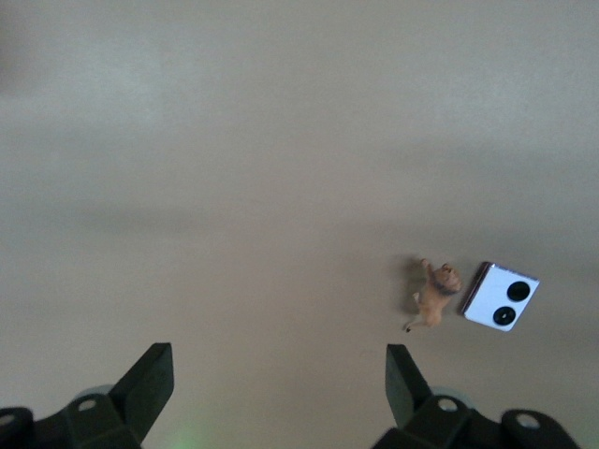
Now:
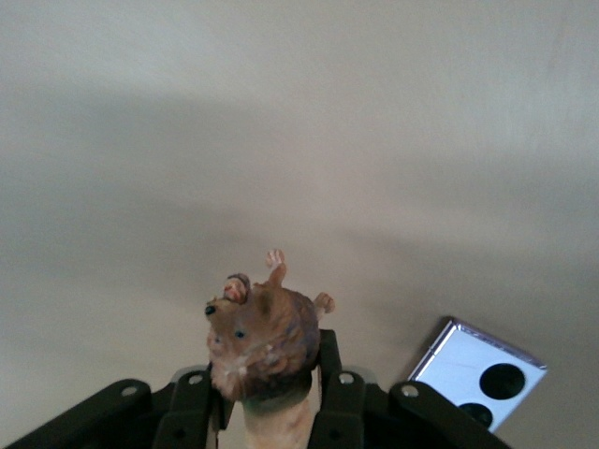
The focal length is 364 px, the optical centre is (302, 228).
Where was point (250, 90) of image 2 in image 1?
[376, 158]
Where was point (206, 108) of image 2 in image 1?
[352, 169]
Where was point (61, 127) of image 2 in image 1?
[268, 188]
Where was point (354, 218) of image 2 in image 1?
[432, 216]
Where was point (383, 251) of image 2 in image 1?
[448, 231]
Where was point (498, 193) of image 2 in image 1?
[504, 193]
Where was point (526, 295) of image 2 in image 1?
[524, 243]
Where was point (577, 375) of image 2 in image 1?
[555, 282]
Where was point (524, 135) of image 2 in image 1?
[513, 164]
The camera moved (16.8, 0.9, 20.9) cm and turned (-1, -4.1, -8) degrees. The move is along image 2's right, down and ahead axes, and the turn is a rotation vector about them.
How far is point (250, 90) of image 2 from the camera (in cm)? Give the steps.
In image 1: (376, 158)
Lens distortion: small
Without the rotation = (376, 158) rotated by (1, 4.1, 8) degrees = (414, 163)
Disparity in x = 414 - 250 = 164 px
Pixels from centre = 414 - 302 = 112 px
Depth = (focal length * move right - pixels from centre * move ahead) / disparity = (364 * 16.8 - 112 * 20.9) / 164 = (6115.2 - 2340.8) / 164 = 3774.4 / 164 = 23.0 cm
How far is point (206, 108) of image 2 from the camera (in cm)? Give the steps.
In image 1: (352, 169)
Lens distortion: small
Without the rotation = (352, 169) rotated by (1, 4.1, 8) degrees = (387, 171)
Disparity in x = 387 - 206 = 181 px
Pixels from centre = 387 - 302 = 85 px
Depth = (focal length * move right - pixels from centre * move ahead) / disparity = (364 * 16.8 - 85 * 20.9) / 181 = (6115.2 - 1776.5) / 181 = 4338.7 / 181 = 24.0 cm
